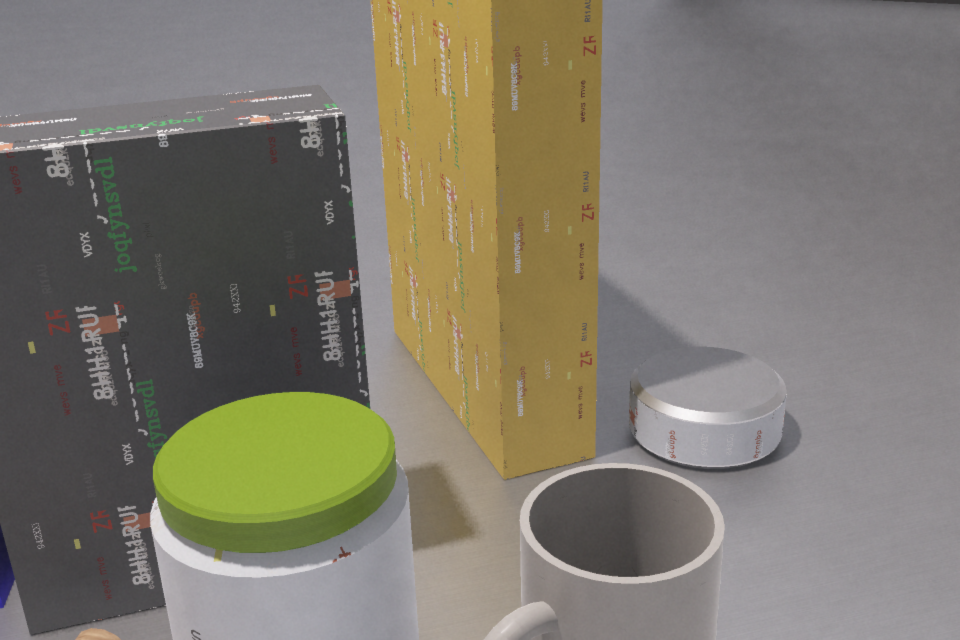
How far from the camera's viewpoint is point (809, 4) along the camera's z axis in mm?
1890

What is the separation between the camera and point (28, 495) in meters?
0.451

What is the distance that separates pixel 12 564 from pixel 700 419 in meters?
0.335

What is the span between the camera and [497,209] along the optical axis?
0.512 meters

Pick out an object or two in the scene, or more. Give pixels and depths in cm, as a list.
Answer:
- can (707,407): 57.1 cm

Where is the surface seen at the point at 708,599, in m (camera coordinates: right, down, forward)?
(0.072, 0.088, 0.340)

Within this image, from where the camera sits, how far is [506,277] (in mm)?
529

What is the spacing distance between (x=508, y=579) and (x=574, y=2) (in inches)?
10.43

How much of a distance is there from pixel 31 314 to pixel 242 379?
0.287 ft

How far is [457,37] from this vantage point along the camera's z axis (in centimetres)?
52.0

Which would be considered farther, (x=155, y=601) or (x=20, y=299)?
(x=155, y=601)

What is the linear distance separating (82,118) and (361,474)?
19.6 centimetres

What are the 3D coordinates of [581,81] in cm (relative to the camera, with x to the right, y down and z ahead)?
(4.7, -11.1, 50.2)

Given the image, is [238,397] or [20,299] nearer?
[20,299]

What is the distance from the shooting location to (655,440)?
58.5cm

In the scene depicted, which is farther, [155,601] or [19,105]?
[19,105]

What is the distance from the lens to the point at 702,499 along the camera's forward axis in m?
0.361

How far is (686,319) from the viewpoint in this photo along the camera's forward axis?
75.0 centimetres
